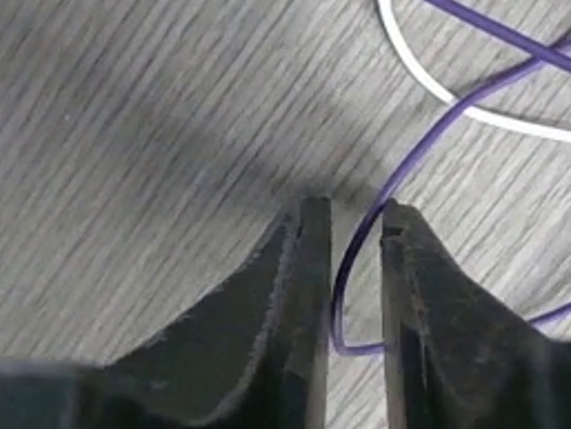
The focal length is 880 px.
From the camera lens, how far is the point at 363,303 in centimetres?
16.6

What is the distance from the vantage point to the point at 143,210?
152mm

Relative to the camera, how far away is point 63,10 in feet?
0.44

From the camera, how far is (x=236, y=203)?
153 mm

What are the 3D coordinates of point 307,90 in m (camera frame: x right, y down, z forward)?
(0.004, -0.021, 0.145)

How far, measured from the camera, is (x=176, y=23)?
5.39 inches

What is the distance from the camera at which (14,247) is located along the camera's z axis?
0.15 meters

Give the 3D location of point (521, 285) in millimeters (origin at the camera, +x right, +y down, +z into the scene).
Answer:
(46, 14, 169)

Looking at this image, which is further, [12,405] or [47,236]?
[47,236]

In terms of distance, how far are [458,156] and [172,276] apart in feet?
0.18

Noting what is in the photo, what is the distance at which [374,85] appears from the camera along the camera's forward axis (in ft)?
0.48

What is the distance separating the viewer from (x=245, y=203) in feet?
0.50

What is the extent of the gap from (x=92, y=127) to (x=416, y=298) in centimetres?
6.9

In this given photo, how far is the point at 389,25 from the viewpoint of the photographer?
0.456ft

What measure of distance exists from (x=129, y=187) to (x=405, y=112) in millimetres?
48

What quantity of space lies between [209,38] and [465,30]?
1.68 inches

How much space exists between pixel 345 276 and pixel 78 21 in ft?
0.21

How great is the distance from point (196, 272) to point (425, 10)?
6.1 centimetres

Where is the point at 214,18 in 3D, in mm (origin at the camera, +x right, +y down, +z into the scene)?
(-11, -31, 137)

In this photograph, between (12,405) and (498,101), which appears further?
(498,101)
